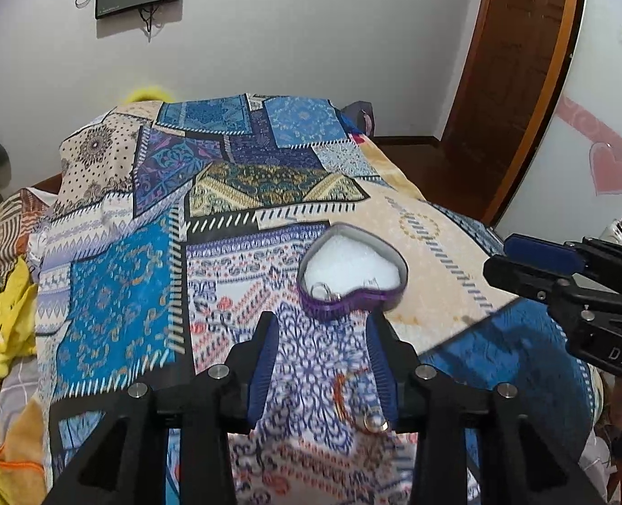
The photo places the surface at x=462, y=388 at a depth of 6.4 centimetres.
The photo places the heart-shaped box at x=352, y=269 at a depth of 26.2 centimetres.
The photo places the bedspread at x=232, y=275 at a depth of 27.3 centimetres.
